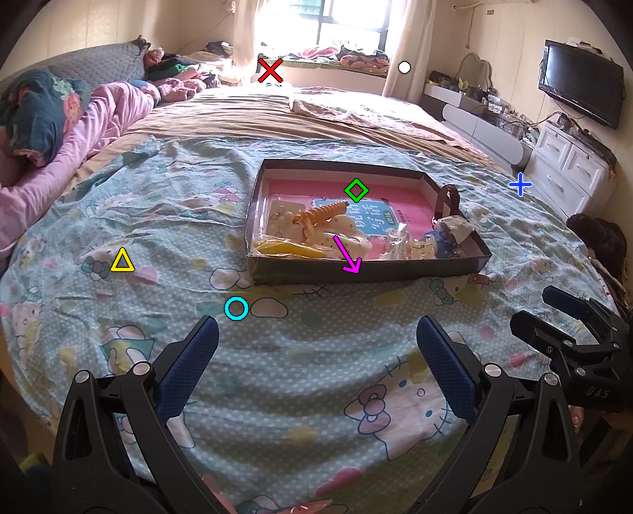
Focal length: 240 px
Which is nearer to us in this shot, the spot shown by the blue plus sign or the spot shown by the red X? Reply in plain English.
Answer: The spot shown by the blue plus sign is closer to the camera.
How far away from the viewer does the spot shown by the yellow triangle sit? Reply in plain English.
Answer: Estimated at 21.7 cm.
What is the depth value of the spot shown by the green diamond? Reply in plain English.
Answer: Maybe 39.9 cm.
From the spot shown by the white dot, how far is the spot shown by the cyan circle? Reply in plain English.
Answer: It comes to 298.4 cm.
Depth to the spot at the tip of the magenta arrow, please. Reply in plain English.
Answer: The spot at the tip of the magenta arrow sits about 23.8 cm away.
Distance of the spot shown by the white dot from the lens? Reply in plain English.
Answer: Close to 201.3 cm.
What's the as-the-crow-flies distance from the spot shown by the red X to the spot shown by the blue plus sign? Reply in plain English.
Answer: They're about 271.2 cm apart.
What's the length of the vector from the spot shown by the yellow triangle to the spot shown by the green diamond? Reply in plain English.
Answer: It's about 36.3 cm.
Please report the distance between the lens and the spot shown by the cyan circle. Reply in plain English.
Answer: I'd say 21.0 cm.
